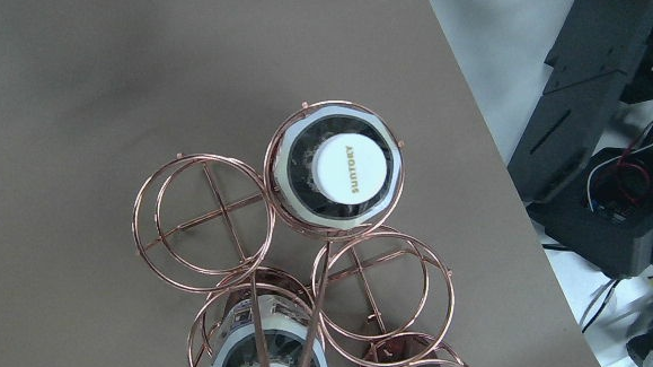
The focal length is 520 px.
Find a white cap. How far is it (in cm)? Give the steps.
Pixel: (349, 162)
Opposite edges: (312, 168), (386, 168)
Apparent size = 386 - 312 = 74 px
Real size ~ 3.7 cm
Depth = focal length * real size / apparent size = 520 * 3.7 / 74 = 26.0 cm
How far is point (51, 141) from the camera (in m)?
0.432
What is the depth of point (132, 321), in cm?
44.0
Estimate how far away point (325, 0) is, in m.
0.431
